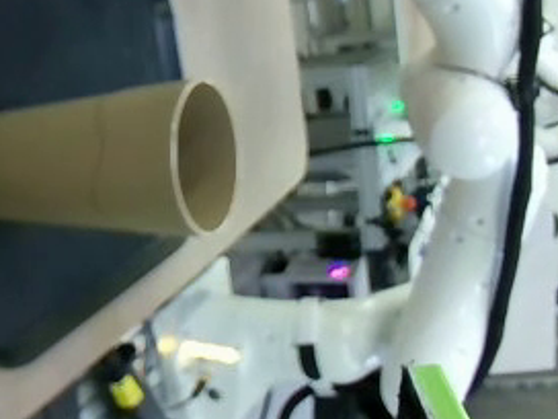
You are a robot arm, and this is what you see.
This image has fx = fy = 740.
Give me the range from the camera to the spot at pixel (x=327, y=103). 256.0 centimetres
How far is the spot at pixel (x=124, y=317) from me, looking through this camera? 61.5 centimetres
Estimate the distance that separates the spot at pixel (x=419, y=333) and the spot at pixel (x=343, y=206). 200.7 centimetres
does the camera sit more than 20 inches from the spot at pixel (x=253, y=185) yep
